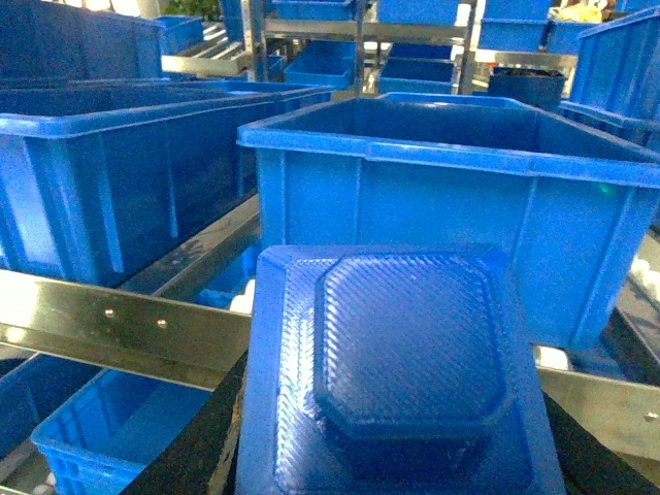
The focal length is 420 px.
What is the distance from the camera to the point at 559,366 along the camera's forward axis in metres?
0.338

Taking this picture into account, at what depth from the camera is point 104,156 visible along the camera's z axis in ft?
1.208

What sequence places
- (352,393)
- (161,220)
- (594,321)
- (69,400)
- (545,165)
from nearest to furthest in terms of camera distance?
(352,393)
(545,165)
(594,321)
(161,220)
(69,400)

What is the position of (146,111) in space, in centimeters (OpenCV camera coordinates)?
(-18.5, -14.1, 39.6)

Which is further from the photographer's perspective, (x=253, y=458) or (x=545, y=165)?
(x=545, y=165)

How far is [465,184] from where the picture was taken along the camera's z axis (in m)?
0.319

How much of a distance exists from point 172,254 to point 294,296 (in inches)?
17.50

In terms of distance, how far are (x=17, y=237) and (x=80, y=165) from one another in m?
0.108

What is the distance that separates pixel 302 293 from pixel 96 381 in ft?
2.731

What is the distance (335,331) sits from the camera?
0.209 ft

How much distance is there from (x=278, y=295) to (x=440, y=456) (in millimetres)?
34

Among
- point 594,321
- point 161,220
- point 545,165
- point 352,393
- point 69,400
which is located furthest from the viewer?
point 69,400

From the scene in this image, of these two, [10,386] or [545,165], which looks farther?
[10,386]

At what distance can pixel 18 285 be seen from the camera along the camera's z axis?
1.289 ft

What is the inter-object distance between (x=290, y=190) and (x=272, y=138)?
0.046 m

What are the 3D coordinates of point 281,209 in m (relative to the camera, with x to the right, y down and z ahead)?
(-0.052, -0.043, 0.365)

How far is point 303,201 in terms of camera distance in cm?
36.0

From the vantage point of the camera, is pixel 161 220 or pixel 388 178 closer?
pixel 388 178

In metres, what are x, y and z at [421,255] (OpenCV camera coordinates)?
(0.013, -0.001, 0.069)

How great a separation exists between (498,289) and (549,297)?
319 millimetres

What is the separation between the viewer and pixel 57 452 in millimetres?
653

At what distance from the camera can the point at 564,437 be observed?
68 millimetres

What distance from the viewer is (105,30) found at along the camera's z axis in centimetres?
96.3
